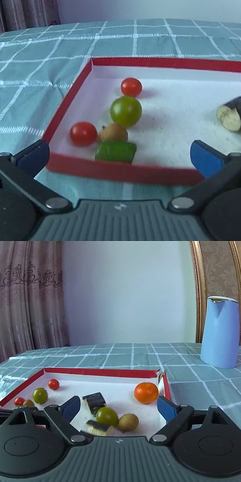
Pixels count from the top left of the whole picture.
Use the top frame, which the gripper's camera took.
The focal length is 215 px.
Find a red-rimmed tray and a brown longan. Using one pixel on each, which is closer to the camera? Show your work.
Red-rimmed tray: pixel (80, 171), depth ~ 17.7 cm
Brown longan: pixel (114, 133), depth ~ 19.8 cm
Compare the depths: 17.7 < 19.8
Closer to the camera: red-rimmed tray
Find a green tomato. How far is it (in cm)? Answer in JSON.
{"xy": [125, 111], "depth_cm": 22.4}
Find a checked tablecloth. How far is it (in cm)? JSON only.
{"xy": [11, 80], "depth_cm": 35.4}
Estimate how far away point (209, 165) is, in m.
0.105
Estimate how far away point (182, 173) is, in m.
0.154
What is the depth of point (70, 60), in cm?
40.5
